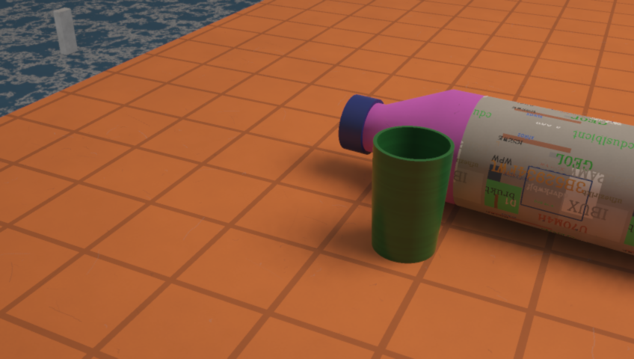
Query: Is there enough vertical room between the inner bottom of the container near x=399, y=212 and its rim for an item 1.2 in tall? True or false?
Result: true
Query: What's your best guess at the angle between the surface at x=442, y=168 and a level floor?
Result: 88 degrees
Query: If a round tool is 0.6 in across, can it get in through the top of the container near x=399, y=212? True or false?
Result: true
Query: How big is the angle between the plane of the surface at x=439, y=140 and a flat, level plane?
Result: 88 degrees
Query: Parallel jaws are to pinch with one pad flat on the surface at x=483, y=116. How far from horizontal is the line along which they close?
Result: 64 degrees
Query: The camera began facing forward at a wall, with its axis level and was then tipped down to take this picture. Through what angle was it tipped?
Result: 29 degrees
